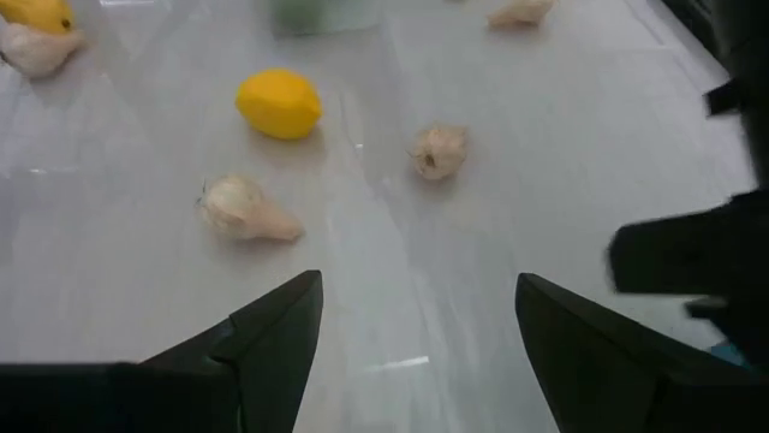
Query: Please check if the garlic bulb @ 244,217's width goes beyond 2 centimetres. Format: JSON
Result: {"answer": true}
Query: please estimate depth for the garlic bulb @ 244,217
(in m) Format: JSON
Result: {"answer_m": 0.246}
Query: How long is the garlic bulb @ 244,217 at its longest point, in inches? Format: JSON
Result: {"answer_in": 2.0}
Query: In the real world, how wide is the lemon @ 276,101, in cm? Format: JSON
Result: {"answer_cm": 6.1}
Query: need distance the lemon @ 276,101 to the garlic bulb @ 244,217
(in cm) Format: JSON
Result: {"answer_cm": 9.4}
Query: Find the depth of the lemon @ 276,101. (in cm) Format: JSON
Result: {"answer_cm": 28.6}
